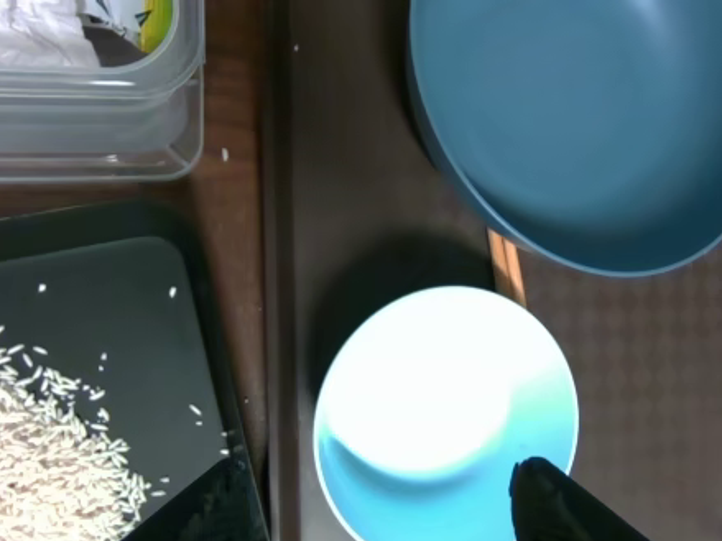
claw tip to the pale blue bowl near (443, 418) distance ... 17.8cm.
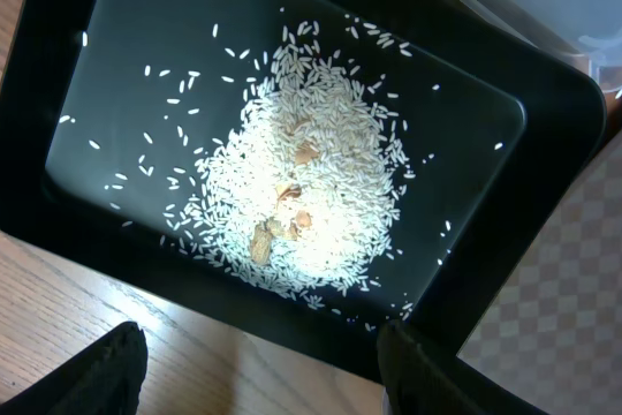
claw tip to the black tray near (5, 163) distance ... 17.8cm.
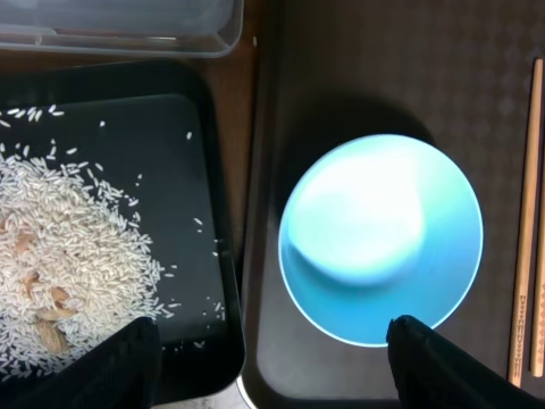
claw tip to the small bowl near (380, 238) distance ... 17.8cm.
